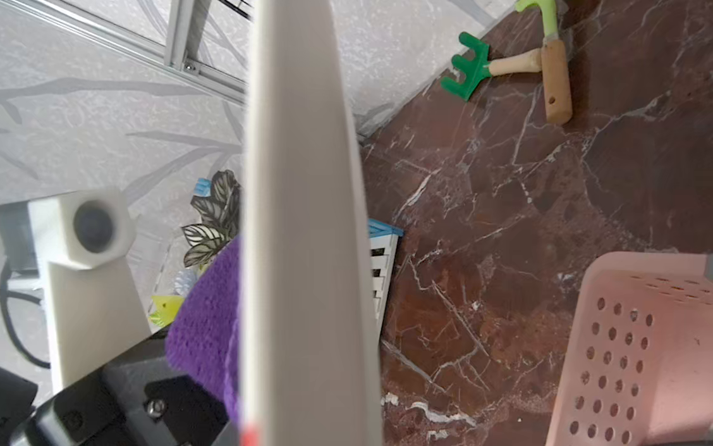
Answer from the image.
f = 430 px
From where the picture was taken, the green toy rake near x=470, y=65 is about 58.1 centimetres away.
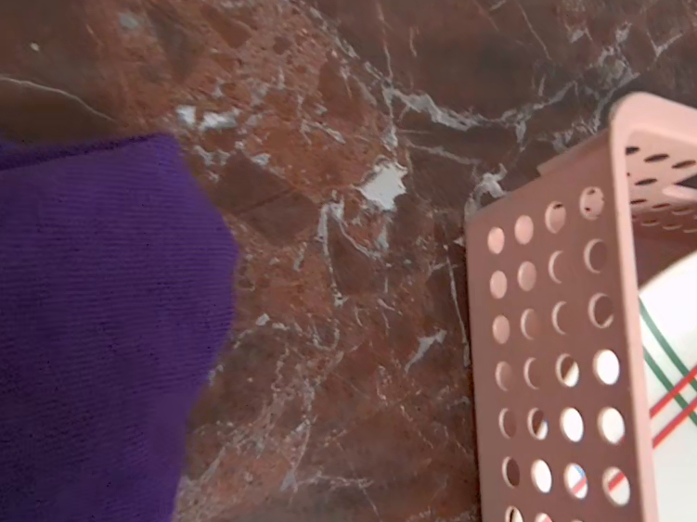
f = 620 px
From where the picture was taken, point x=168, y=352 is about 15.9 centimetres away.
